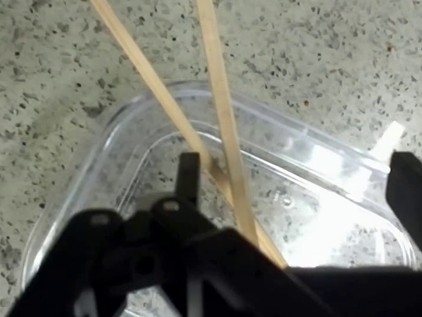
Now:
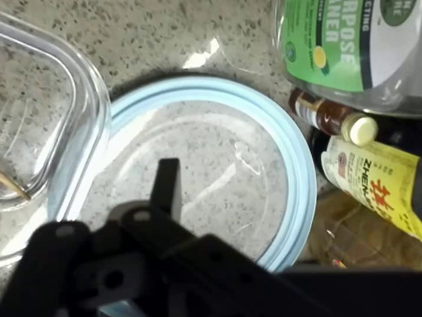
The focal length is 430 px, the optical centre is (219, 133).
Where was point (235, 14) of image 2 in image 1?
out of view
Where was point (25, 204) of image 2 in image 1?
out of view
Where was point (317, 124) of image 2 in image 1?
out of view
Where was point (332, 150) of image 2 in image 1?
out of view
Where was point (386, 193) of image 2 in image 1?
out of view
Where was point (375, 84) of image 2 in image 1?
out of view
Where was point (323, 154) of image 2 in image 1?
out of view
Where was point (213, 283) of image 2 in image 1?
on the gripper
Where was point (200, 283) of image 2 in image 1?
on the gripper
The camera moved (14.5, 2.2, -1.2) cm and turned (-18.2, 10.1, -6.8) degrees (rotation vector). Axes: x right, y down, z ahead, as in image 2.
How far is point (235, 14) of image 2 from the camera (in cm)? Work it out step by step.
Same point in image 1: out of view, so can't triangulate
Depth ≈ 29.2 cm
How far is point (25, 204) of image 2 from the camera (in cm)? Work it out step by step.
Same point in image 1: out of view, so can't triangulate
Depth ≈ 27.6 cm
